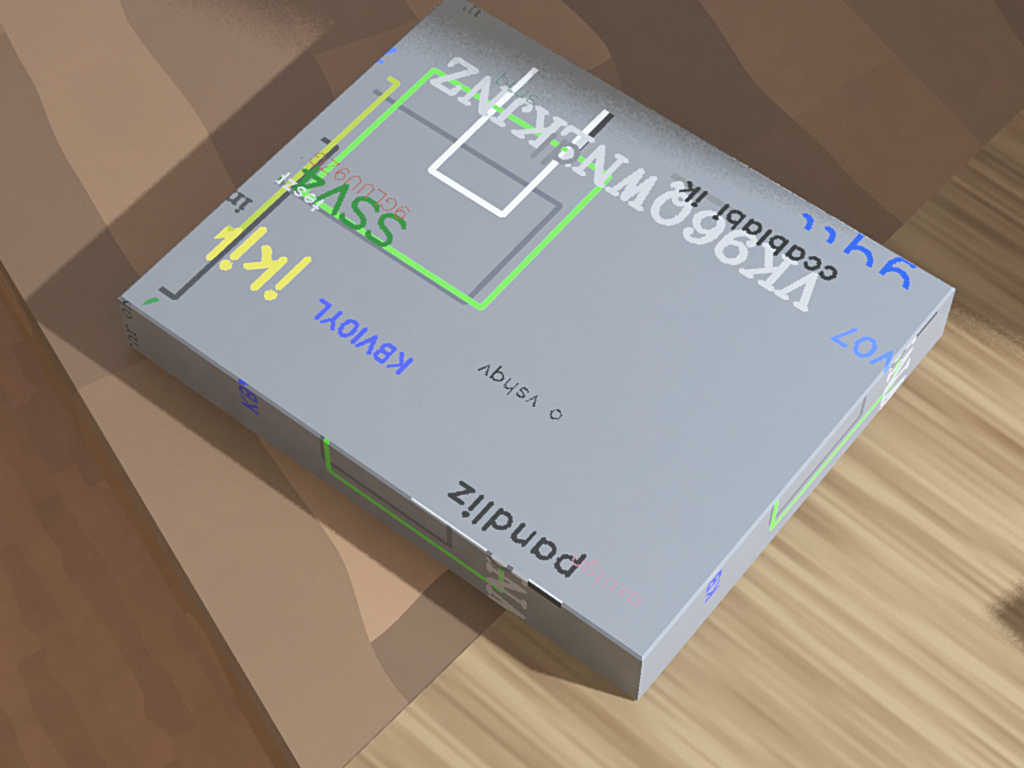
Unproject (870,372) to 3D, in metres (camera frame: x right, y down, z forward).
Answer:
(0.099, -0.003, 0.627)

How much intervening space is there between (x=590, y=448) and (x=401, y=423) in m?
0.052

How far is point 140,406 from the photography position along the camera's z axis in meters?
0.649

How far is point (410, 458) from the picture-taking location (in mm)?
611

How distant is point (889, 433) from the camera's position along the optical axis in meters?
0.645

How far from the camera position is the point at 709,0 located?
737 millimetres

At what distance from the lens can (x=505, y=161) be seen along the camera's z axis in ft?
2.191

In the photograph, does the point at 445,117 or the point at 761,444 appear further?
the point at 445,117

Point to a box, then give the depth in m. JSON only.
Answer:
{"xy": [540, 334], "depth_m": 0.634}

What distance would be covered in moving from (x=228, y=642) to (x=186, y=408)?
0.076 metres

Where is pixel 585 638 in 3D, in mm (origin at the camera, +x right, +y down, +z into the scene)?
(19, 66, 592)

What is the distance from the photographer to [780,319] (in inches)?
25.09

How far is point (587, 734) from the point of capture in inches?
23.35

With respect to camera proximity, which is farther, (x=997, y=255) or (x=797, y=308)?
(x=997, y=255)

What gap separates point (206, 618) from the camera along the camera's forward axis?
0.613 m

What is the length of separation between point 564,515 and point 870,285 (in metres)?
0.116

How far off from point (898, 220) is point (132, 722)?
899mm

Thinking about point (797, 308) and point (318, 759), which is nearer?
point (318, 759)
